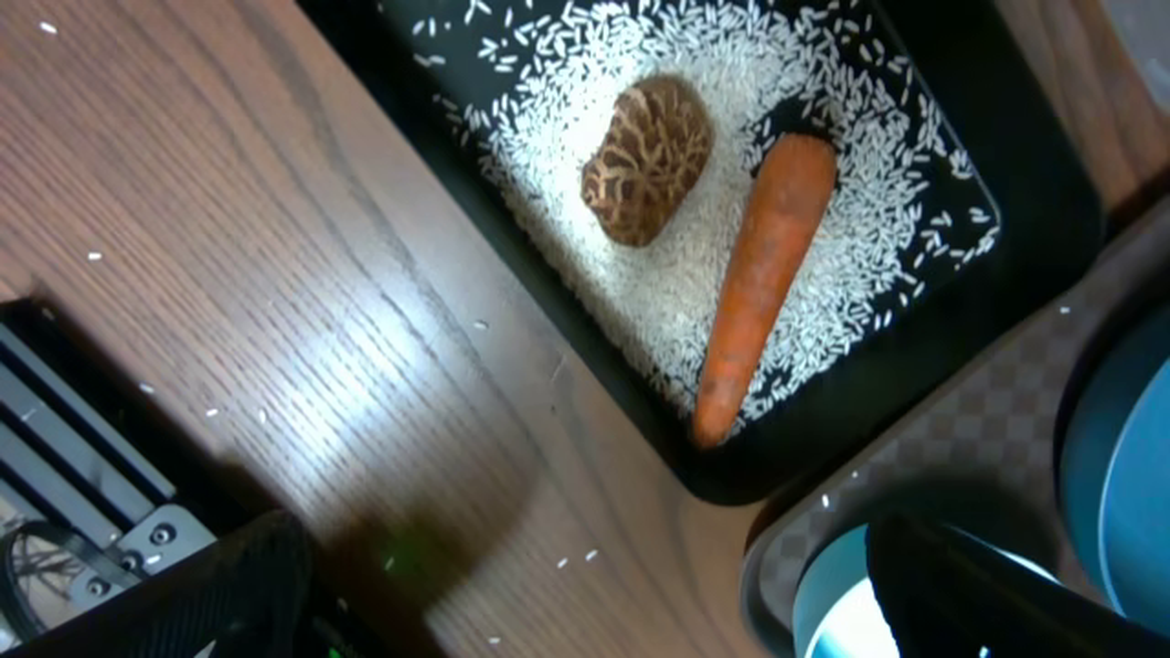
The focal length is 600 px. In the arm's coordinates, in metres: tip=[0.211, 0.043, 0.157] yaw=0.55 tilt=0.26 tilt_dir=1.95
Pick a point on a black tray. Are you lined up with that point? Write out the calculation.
Black tray: pixel (790, 448)
Going straight down, the gripper lands at: (570, 340)
Offset right in the picture ≈ 0.093 m
Offset up in the picture ≈ -0.046 m
Picture right, in the arm's axes = (cos(yaw), sin(yaw)) = (cos(0.55), sin(0.55)) = (0.853, 0.523)
Picture up, in the arm's axes = (-sin(yaw), cos(yaw)) = (-0.523, 0.853)
Move = offset right * picture right + offset up * picture up = 0.093 * (0.853, 0.523) + (-0.046) * (-0.523, 0.853) = (0.103, 0.009) m
Target = tip + move = (0.211, 0.043) + (0.103, 0.009) = (0.314, 0.052) m
Length of the move = sqrt(0.103^2 + 0.009^2) = 0.103 m
Lined up (within 0.02 m)? 0.103 >= 0.02, so no
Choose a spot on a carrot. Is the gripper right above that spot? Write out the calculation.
Carrot: pixel (797, 172)
Going straight down, the gripper lands at: (570, 340)
Offset right in the picture ≈ 0.082 m
Offset up in the picture ≈ 0.066 m
Picture right, in the arm's axes = (cos(yaw), sin(yaw)) = (cos(0.55), sin(0.55)) = (0.853, 0.523)
Picture up, in the arm's axes = (-sin(yaw), cos(yaw)) = (-0.523, 0.853)
Move = offset right * picture right + offset up * picture up = 0.082 * (0.853, 0.523) + 0.066 * (-0.523, 0.853) = (0.035, 0.099) m
Target = tip + move = (0.211, 0.043) + (0.035, 0.099) = (0.246, 0.142) m
Length of the move = sqrt(0.035^2 + 0.099^2) = 0.105 m
Lined up (within 0.02 m)? 0.105 >= 0.02, so no
